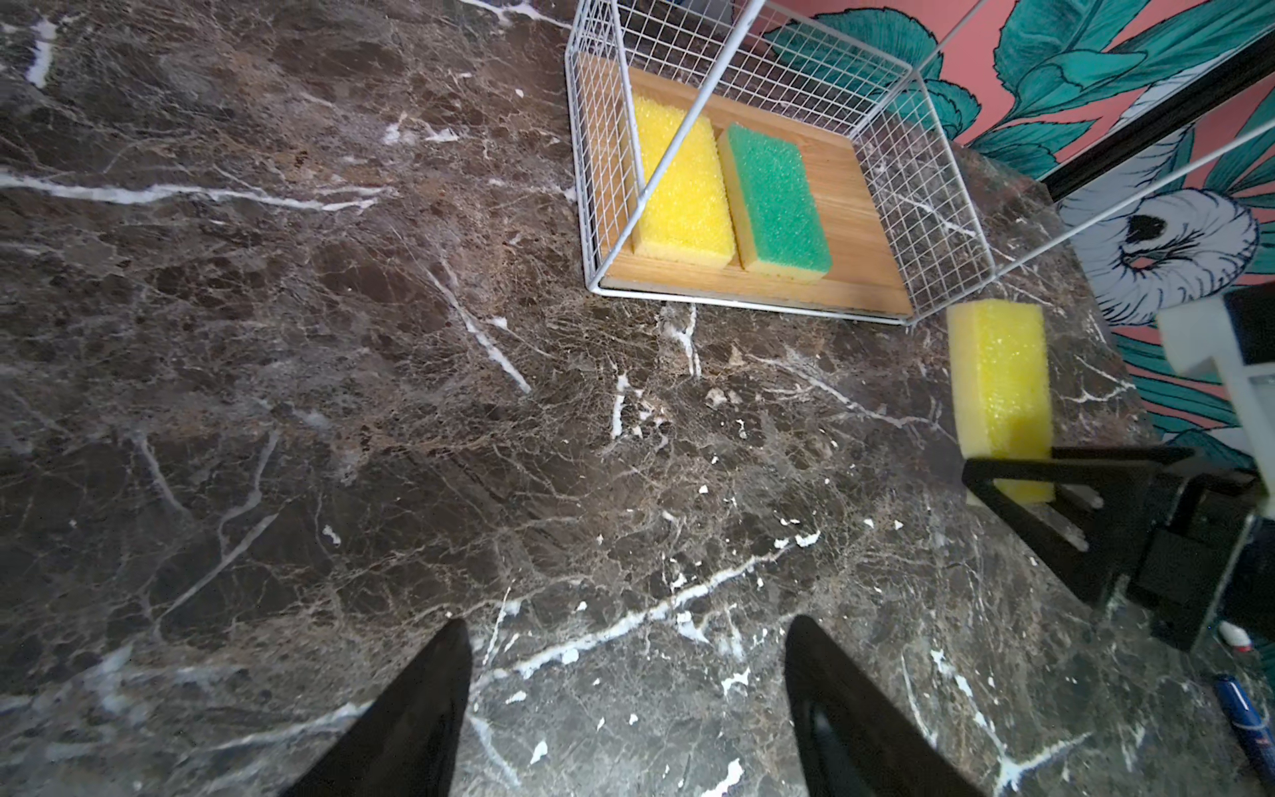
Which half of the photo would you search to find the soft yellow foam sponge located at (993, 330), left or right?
Right
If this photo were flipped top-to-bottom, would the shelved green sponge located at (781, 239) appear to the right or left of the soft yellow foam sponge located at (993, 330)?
Left
